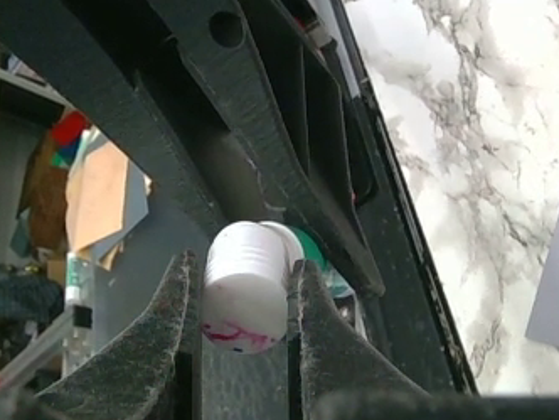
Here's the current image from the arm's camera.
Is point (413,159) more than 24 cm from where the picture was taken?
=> yes
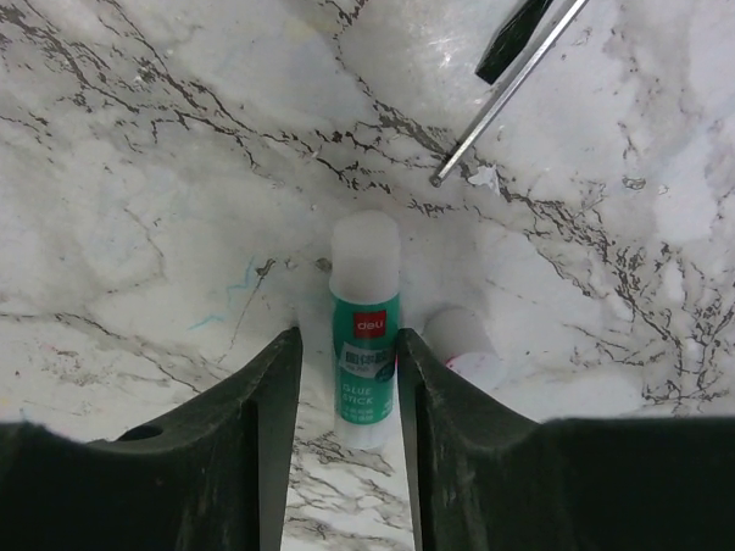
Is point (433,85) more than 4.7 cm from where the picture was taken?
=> yes
